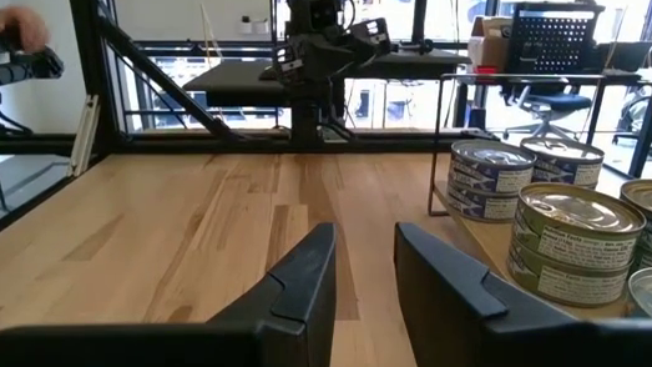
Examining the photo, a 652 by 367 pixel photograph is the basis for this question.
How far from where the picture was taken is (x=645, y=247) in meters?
0.30

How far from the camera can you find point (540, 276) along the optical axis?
0.989 ft

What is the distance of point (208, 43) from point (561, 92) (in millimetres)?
2779

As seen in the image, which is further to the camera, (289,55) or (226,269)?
(289,55)

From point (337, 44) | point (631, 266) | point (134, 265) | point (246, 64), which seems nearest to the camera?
point (631, 266)

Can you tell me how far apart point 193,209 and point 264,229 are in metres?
0.11

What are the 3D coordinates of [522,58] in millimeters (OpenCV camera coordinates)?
(1071, -682, 2159)

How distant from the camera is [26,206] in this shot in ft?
1.77

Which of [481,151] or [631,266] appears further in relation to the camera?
[481,151]

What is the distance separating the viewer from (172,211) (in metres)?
0.53

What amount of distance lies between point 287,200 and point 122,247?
0.21 meters

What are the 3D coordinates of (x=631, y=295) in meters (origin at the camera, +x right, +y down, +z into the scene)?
(0.160, 0.058, 0.209)

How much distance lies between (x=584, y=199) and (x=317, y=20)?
1.360ft

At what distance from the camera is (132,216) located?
0.52m

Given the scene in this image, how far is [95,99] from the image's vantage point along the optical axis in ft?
2.29

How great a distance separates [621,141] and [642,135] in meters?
0.51

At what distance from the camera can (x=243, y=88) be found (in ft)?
3.35

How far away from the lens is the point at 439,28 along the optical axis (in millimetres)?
3250

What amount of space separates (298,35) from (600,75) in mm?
2405

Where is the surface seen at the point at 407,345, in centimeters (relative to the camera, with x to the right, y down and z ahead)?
(6.4, 12.7, 32.3)

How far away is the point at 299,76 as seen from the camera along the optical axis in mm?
570

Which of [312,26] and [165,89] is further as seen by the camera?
[165,89]

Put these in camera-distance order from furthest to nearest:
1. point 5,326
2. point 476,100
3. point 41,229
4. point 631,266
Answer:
point 476,100
point 41,229
point 5,326
point 631,266
